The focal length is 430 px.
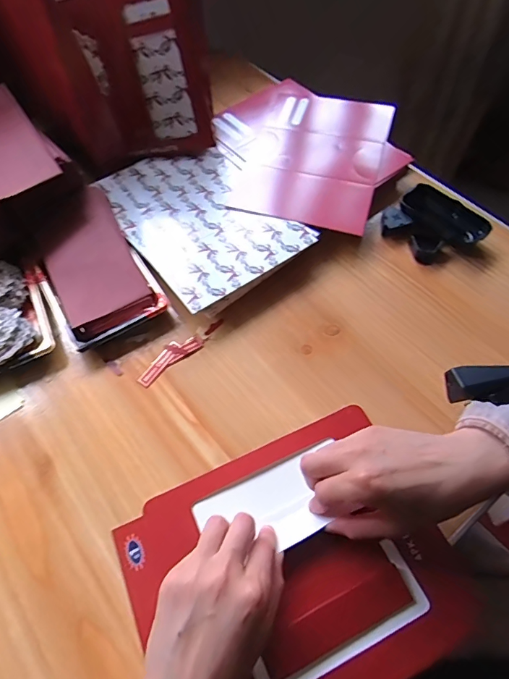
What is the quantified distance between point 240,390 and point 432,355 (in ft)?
0.684

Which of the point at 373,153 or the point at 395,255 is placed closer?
the point at 395,255

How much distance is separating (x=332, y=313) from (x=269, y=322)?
74 millimetres

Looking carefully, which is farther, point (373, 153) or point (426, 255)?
point (373, 153)

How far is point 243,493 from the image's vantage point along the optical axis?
0.395 meters

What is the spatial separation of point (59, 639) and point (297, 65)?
162.6 cm

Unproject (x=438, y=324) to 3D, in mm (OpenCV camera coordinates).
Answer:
(205, -17, 485)

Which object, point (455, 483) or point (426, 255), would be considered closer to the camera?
point (455, 483)

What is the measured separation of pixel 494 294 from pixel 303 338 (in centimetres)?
23.2

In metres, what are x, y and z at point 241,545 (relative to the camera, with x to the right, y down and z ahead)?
(-0.009, 0.150, 0.318)

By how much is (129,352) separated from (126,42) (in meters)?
0.374

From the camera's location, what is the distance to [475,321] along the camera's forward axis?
1.609 ft

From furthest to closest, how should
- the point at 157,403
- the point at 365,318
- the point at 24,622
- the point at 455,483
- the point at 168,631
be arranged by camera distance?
1. the point at 365,318
2. the point at 157,403
3. the point at 24,622
4. the point at 455,483
5. the point at 168,631

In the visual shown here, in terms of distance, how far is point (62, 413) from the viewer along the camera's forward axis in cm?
44.5

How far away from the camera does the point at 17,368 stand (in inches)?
18.28

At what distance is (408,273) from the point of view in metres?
0.524

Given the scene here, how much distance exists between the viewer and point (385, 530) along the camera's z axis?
1.094 ft

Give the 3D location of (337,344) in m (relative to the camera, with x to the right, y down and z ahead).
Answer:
(0.091, 0.006, 0.477)

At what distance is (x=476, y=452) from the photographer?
0.328 m

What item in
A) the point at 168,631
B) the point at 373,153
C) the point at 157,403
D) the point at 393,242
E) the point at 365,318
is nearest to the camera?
the point at 168,631

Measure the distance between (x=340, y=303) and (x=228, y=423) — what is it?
19.0cm

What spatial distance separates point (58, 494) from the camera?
1.315ft

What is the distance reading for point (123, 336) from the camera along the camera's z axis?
1.606ft
